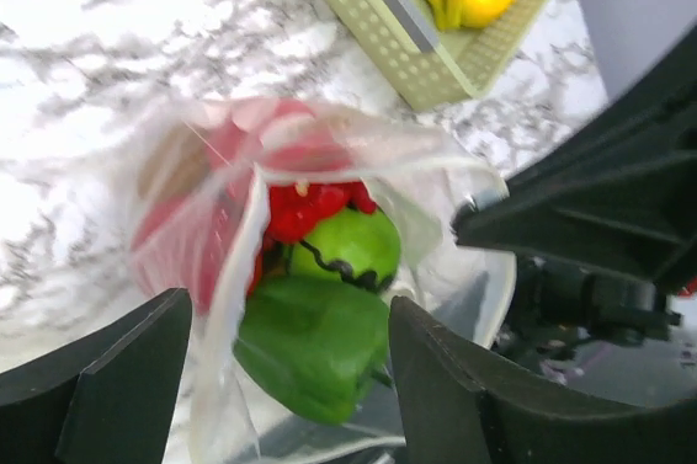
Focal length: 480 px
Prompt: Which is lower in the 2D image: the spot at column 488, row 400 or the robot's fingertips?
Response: The spot at column 488, row 400

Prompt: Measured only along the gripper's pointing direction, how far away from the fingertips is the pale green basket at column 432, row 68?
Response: About 31.2 cm

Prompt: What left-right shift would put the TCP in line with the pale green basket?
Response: Right by 11.9 cm

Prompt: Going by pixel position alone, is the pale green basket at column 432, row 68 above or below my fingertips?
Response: Above

